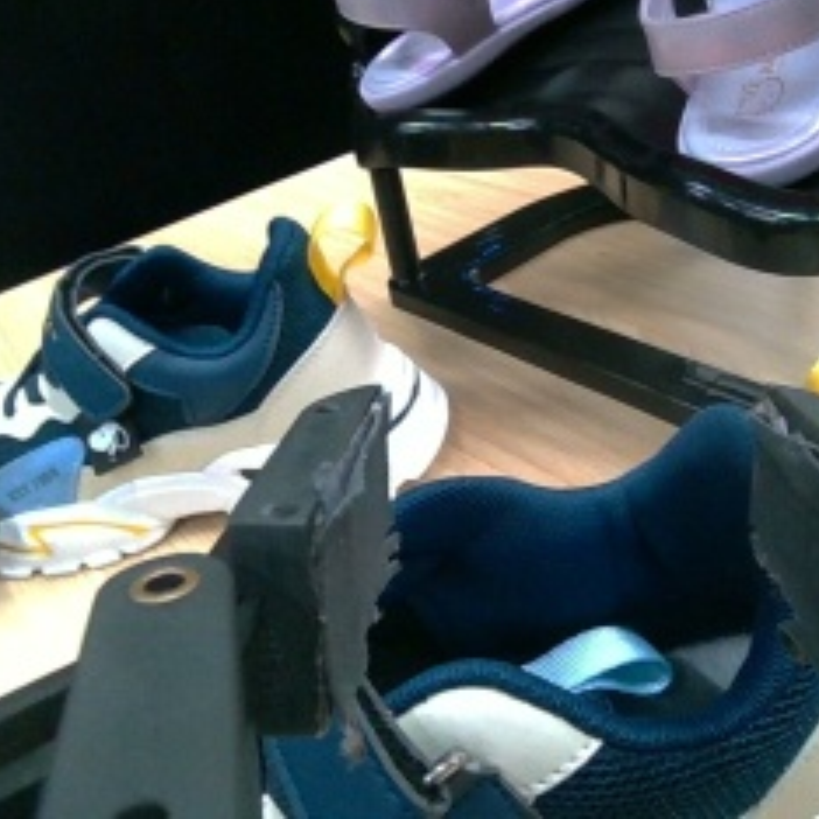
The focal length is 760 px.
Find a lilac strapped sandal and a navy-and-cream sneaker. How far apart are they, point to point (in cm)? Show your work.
Lilac strapped sandal: pixel (761, 57), depth ≈ 20.4 cm
Navy-and-cream sneaker: pixel (106, 442), depth ≈ 26.8 cm
Offset in the image plane ≈ 23.6 cm
Depth offset = 26.8 - 20.4 = 6.4 cm
Straight-line distance = √(offset in the image plane² + depth offset²) = √(23.6² + 6.4²) = 24.5 cm
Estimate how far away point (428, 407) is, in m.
0.30
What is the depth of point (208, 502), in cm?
28.3
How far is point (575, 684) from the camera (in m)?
0.16
